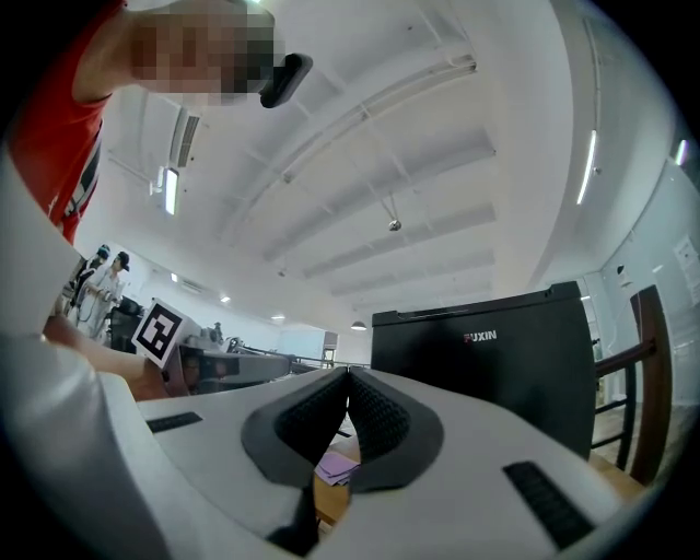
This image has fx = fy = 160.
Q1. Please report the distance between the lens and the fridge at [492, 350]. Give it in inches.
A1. 7.6

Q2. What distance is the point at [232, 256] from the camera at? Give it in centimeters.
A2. 422.3

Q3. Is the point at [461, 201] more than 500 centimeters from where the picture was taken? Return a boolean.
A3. false

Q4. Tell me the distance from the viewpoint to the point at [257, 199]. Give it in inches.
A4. 101.2

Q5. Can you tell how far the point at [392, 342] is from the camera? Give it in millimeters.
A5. 306

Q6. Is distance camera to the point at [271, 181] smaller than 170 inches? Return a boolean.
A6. true

